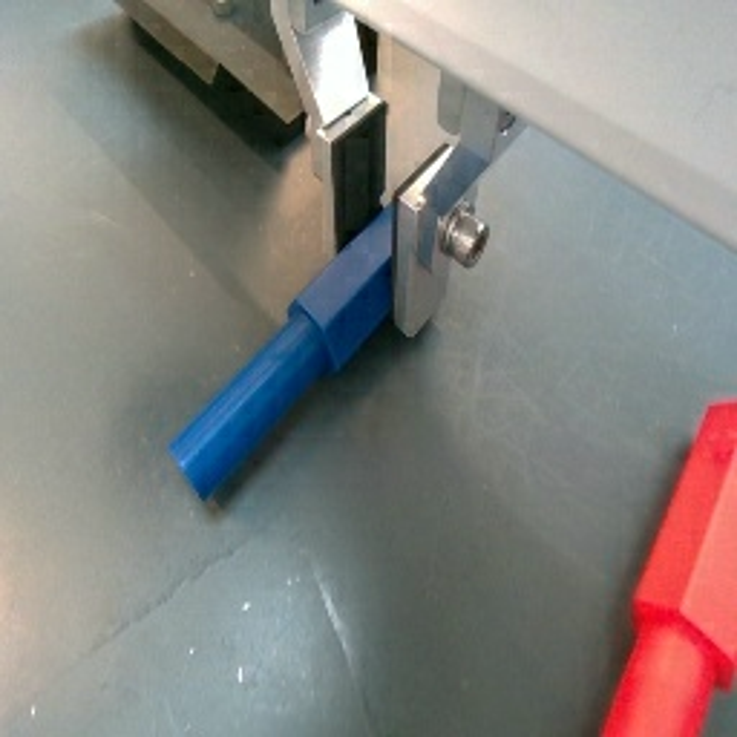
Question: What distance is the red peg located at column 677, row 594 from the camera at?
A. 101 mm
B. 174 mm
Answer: A

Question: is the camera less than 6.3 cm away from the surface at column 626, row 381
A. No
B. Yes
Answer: A

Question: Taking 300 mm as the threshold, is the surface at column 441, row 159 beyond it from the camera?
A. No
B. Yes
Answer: A

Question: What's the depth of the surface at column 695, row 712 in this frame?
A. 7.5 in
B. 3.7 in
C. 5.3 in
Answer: B

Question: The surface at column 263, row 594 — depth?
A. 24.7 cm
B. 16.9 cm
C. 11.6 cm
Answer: C

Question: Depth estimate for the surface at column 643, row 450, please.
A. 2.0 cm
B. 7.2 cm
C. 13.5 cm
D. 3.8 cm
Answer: C

